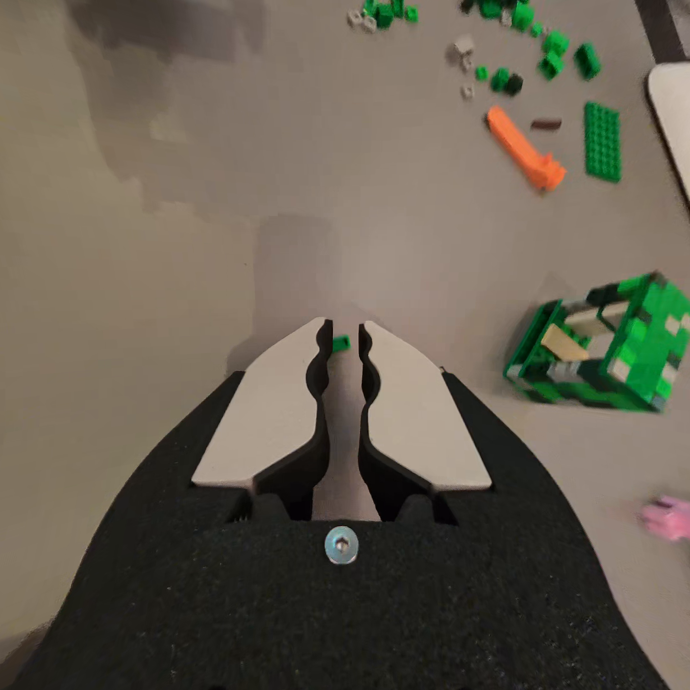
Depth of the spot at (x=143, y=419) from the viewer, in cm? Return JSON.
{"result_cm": 14.0}
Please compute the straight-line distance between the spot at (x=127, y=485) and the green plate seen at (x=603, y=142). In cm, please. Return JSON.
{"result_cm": 36.3}
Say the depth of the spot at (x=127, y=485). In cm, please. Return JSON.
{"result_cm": 6.2}
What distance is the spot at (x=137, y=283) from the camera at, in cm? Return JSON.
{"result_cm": 14.6}
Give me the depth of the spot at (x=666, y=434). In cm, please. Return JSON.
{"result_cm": 21.8}
